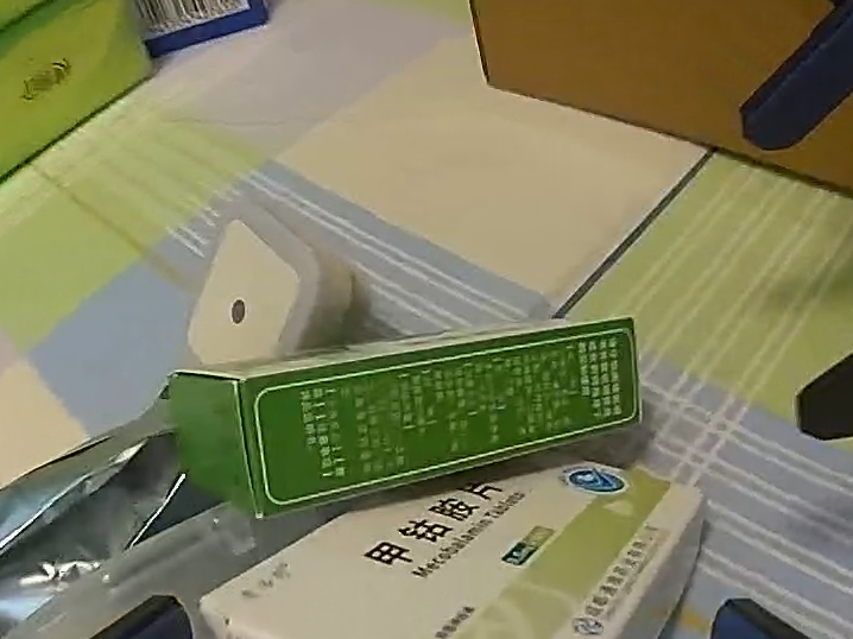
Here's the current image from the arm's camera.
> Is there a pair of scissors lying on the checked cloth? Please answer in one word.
No
> The long green box at pixel (424, 411), length end to end, in cm?
12.4 cm
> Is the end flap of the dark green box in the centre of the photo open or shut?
The end flap of the dark green box is shut.
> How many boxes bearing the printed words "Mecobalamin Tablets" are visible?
There is one such box visible.
